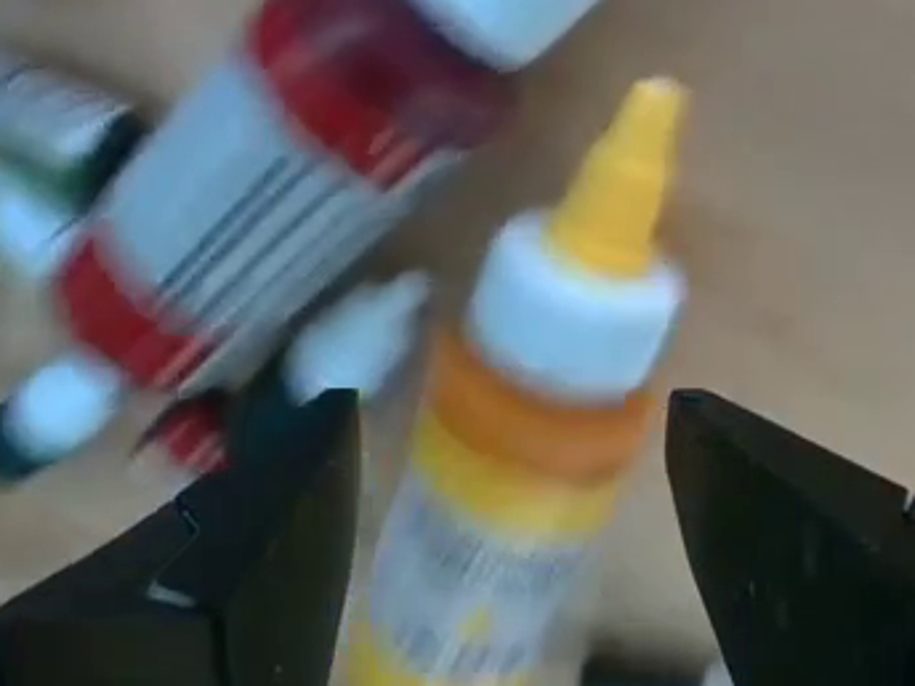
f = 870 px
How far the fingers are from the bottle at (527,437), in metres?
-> 0.005 m
